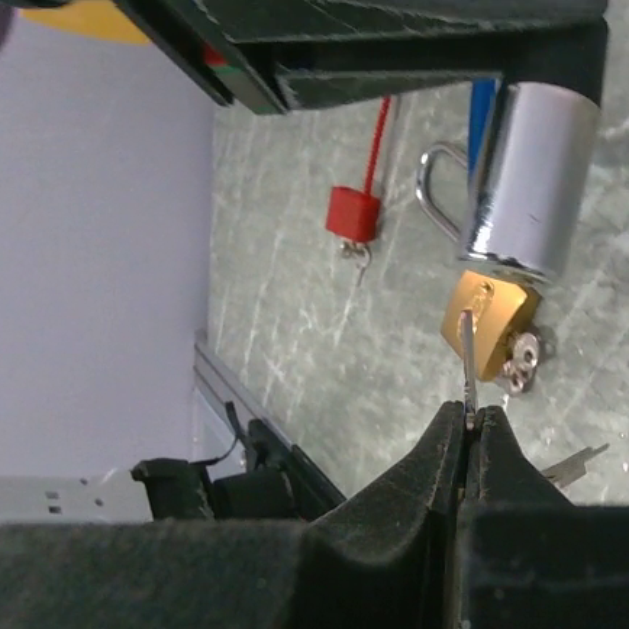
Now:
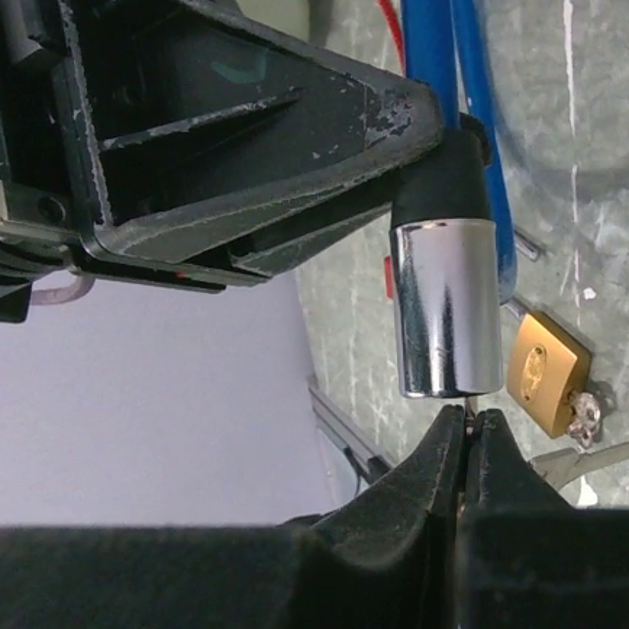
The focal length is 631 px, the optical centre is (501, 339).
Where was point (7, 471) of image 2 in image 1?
out of view
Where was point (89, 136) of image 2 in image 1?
out of view
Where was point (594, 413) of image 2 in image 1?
[531, 357]
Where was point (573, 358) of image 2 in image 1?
[520, 299]
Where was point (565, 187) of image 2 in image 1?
hidden
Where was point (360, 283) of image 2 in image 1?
[289, 224]
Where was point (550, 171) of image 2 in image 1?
hidden
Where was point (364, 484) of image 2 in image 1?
[240, 446]
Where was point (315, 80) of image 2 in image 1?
moved
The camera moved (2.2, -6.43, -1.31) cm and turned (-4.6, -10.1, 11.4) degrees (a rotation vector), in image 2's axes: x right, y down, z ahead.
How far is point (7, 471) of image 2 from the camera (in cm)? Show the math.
Same point in image 1: out of view, so can't triangulate
Estimated depth: about 65.1 cm
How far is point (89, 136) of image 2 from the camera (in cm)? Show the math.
Same point in image 1: out of view, so can't triangulate
Estimated depth: about 14.3 cm
